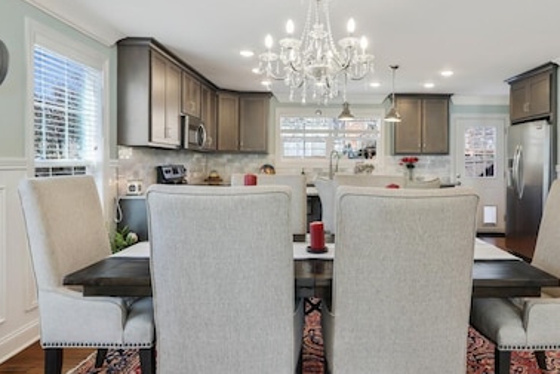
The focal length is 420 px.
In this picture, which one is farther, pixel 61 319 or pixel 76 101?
pixel 76 101

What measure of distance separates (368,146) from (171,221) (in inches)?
215

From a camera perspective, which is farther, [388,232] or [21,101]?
[21,101]

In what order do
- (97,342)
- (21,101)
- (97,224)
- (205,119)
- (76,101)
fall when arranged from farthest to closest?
(205,119) > (76,101) > (21,101) > (97,224) > (97,342)

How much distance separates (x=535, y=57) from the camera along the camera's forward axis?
3.99m

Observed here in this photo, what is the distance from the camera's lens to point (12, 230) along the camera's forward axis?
2.72 metres

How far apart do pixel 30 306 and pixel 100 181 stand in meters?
1.13

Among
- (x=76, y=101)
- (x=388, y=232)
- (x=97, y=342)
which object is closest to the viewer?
(x=388, y=232)

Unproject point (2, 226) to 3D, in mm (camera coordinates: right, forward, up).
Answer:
(-1591, 2635, -220)

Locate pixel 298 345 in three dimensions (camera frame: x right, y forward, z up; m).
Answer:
(0.09, 1.75, -0.64)

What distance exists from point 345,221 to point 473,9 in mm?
2282

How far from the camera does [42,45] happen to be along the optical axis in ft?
9.61

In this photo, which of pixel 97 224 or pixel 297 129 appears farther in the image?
pixel 297 129

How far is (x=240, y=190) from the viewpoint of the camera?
1404 millimetres

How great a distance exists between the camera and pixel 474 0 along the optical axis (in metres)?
2.64

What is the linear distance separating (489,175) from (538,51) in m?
2.94

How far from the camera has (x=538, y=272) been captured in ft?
5.48

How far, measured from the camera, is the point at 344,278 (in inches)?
57.3

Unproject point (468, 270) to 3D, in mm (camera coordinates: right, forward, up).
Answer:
(670, 1427, -293)

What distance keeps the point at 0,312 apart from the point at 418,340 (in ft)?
7.99

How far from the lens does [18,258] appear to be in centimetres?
278

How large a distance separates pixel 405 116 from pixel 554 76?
230 cm

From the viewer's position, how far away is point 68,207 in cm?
212
